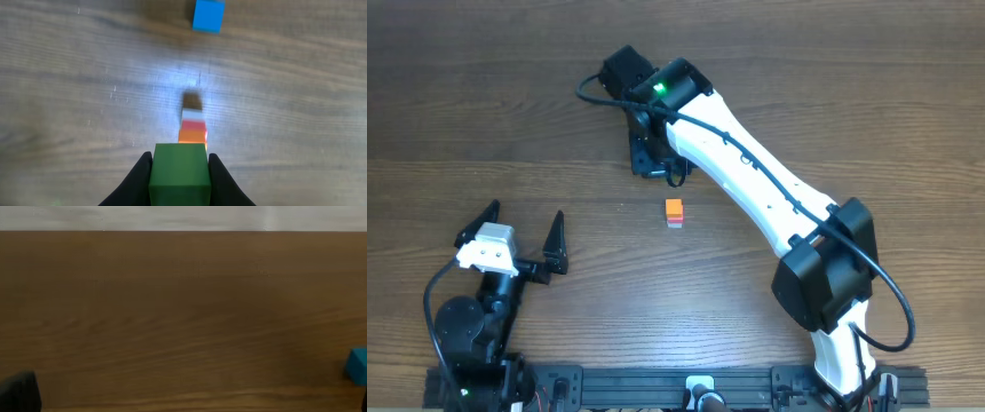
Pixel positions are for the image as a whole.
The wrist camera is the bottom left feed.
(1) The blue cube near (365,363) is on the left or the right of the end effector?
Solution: right
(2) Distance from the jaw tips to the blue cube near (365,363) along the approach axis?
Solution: 19.3 centimeters
